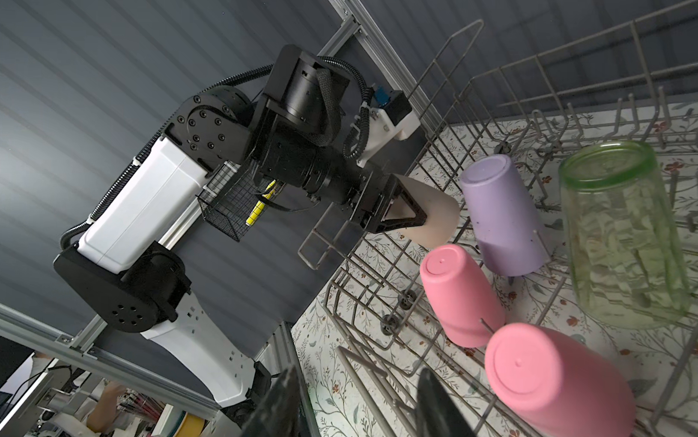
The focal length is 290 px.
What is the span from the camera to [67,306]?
0.676m

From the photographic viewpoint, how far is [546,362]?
19.3 cm

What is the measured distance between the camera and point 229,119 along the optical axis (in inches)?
10.59

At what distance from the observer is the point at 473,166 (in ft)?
1.174

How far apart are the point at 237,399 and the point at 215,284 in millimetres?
353

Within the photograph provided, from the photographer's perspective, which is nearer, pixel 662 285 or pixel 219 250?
pixel 662 285

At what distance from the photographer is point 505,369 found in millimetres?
214

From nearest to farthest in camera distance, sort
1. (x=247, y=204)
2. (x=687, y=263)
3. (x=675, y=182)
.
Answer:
1. (x=687, y=263)
2. (x=675, y=182)
3. (x=247, y=204)

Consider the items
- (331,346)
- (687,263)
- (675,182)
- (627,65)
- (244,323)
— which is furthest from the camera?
(244,323)

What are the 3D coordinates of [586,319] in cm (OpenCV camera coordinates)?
(26.9, 10.6, 31.4)

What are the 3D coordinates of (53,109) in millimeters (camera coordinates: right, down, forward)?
(-598, -206, 606)

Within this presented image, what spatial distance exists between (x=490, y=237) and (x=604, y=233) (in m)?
0.129

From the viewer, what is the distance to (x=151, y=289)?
15.01 inches

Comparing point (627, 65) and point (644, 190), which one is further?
point (627, 65)

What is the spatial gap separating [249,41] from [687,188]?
2.690 feet

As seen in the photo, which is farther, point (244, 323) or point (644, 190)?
point (244, 323)

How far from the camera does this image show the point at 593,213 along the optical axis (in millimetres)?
216

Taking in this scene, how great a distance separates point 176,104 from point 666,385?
2.866 ft

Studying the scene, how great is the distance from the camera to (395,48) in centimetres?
78.4

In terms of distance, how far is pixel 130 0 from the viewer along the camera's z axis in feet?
2.014

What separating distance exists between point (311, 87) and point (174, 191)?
0.174 m

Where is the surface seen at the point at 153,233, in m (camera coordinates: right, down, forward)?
(-0.219, 0.016, 0.333)

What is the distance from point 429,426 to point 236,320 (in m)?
0.836
